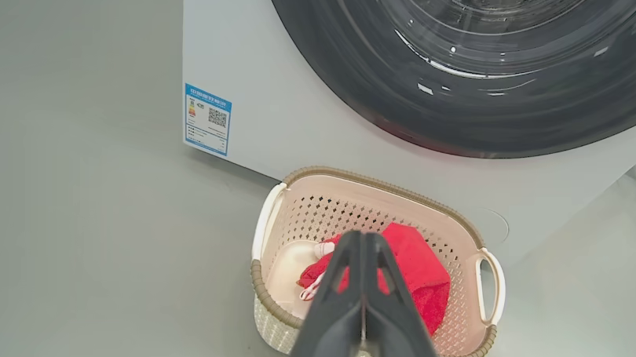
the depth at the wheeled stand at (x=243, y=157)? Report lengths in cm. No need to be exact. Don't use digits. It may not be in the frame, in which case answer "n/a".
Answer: n/a
Can you tell how far the surface at (x=367, y=75) is from the camera? Report lengths in cm. No need to be exact. Don't use digits.
Answer: Forty-one centimetres.
Locate the basket with one point. It may not be in the frame, in which case answer "n/a".
Answer: (x=383, y=191)
